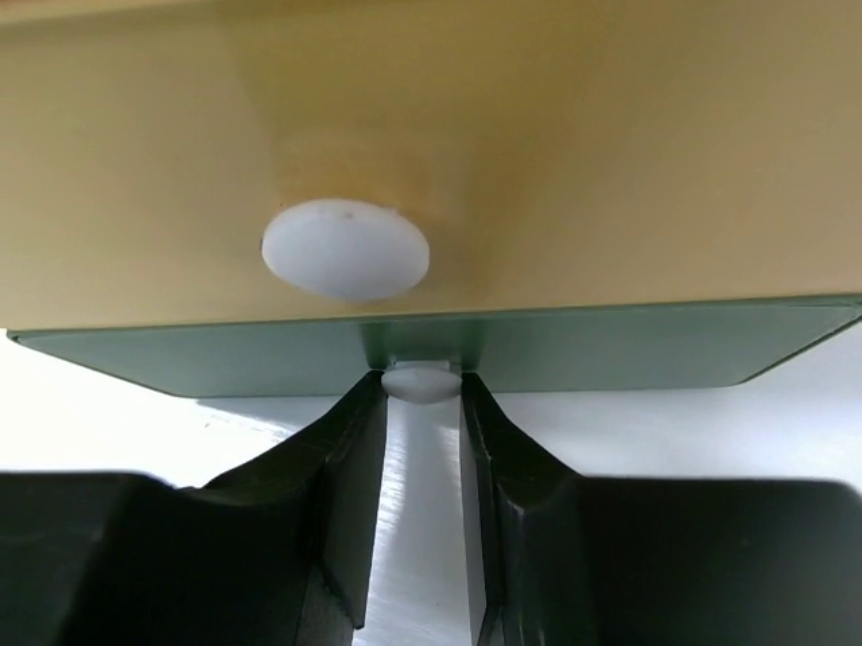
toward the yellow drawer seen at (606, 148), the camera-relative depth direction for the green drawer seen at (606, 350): closer
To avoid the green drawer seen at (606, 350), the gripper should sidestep left.
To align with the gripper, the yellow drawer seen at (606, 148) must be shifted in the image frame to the left.
